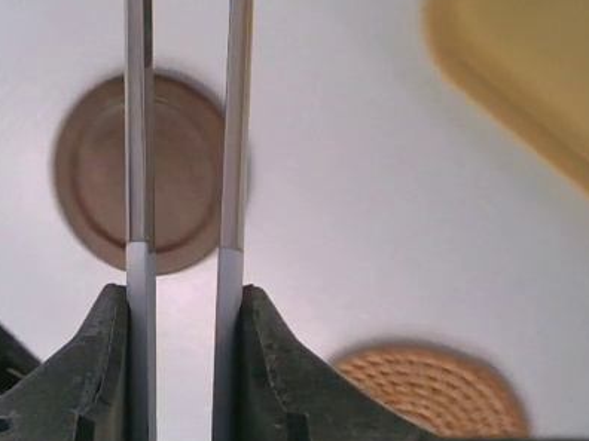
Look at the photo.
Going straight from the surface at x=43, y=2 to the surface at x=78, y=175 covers 78 millimeters.
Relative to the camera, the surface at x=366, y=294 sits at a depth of 280 millimeters.
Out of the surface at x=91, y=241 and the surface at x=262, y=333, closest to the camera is the surface at x=262, y=333.
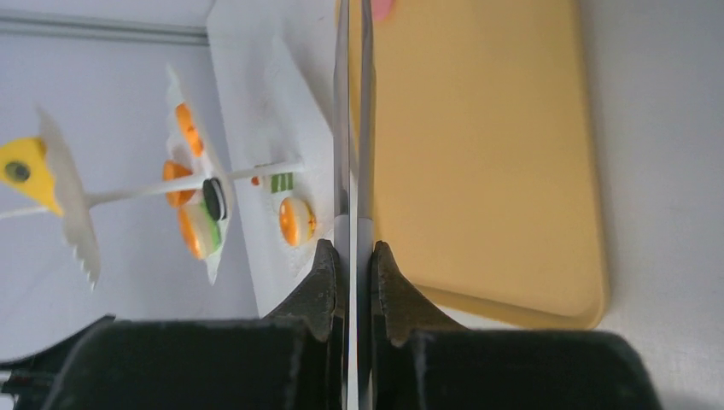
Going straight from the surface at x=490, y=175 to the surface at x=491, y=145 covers 21 millimeters.
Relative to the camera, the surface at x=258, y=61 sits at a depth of 570 millimeters.
